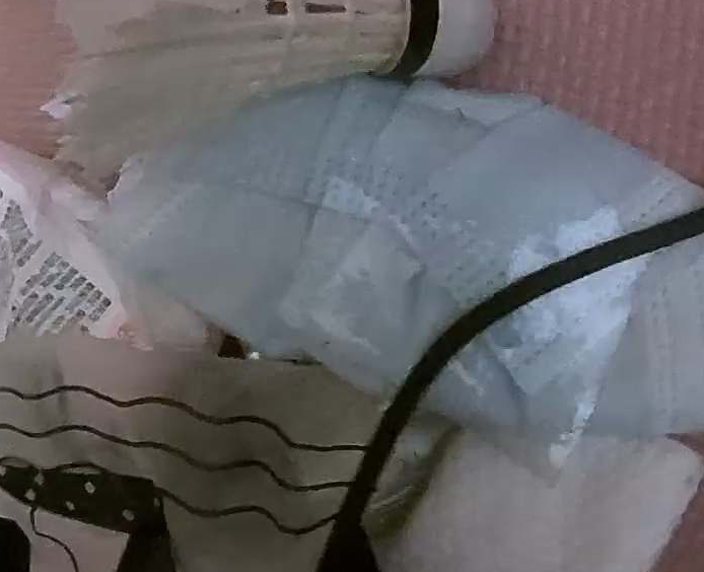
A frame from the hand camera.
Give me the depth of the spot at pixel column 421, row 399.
0.101 m
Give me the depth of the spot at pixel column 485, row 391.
0.097 m
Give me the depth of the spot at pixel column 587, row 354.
0.094 m
